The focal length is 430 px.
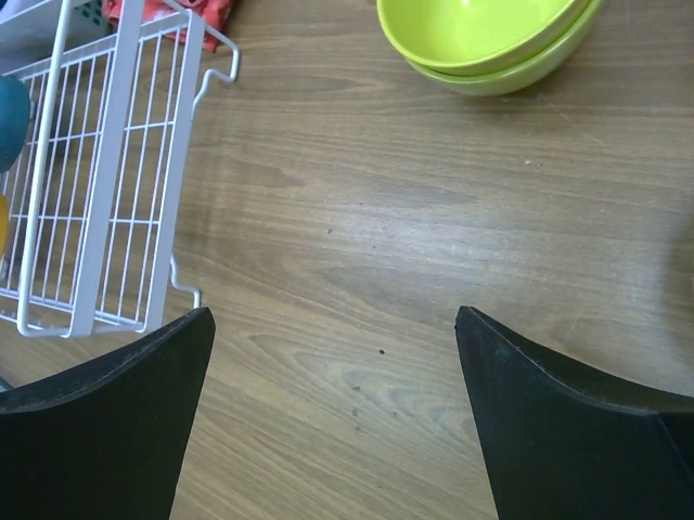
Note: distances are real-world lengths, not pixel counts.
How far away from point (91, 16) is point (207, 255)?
0.331 m

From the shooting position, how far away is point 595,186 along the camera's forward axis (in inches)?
9.15

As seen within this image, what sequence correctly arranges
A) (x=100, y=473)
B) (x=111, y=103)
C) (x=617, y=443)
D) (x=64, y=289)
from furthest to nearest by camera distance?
(x=64, y=289) > (x=111, y=103) > (x=100, y=473) > (x=617, y=443)

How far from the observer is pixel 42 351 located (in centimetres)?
50.3

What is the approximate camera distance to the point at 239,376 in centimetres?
34.5

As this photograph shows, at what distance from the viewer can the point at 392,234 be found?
291 millimetres

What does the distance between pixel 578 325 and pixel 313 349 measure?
0.174 metres

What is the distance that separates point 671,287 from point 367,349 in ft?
0.578

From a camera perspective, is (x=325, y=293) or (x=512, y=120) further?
(x=325, y=293)

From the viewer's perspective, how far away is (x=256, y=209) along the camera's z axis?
0.355 m

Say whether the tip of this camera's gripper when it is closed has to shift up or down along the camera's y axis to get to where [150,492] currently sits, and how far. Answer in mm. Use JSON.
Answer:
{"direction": "down", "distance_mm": 37}

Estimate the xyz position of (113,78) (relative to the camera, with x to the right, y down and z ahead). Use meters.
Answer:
(-0.161, -0.125, 0.286)

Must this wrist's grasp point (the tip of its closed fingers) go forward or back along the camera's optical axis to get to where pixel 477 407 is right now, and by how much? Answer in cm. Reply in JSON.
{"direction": "back", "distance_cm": 2.4}

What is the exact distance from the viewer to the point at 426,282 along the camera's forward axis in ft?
0.903

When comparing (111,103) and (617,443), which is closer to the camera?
(617,443)

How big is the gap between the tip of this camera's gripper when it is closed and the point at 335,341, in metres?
0.160

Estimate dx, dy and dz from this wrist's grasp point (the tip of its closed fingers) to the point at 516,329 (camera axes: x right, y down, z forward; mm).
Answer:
(102, 19, 96)

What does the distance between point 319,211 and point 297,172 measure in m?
0.040

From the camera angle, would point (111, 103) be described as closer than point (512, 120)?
No

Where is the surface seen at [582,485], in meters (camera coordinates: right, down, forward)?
(0.039, 0.037, 0.070)

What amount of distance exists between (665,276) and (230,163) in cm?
32.6

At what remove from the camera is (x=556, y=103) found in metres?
0.247

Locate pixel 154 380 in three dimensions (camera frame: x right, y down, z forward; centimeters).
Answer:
(-4.9, 3.0, 10.5)

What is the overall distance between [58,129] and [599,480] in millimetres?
640

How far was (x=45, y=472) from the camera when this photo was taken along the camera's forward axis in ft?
0.223

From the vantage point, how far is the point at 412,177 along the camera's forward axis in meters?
0.288

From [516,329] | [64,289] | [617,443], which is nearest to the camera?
[617,443]
